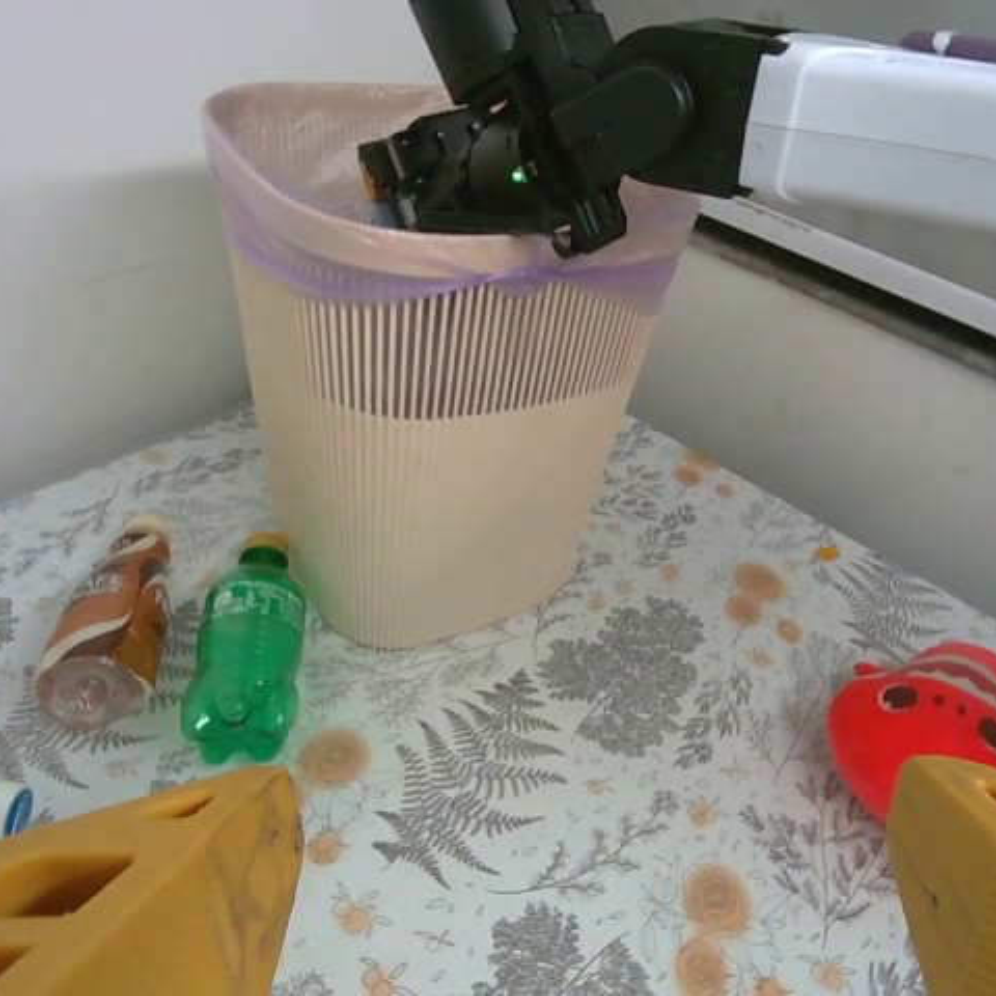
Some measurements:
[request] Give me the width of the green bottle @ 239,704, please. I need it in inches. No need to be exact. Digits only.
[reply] 2
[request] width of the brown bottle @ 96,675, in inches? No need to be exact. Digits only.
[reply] 2
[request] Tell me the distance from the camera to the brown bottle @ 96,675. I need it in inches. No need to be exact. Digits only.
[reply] 17
